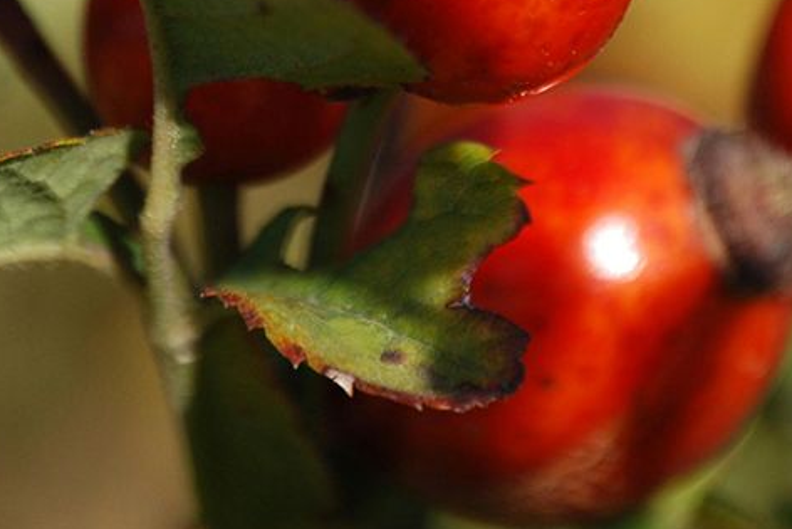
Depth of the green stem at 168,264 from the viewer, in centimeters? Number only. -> 10.4
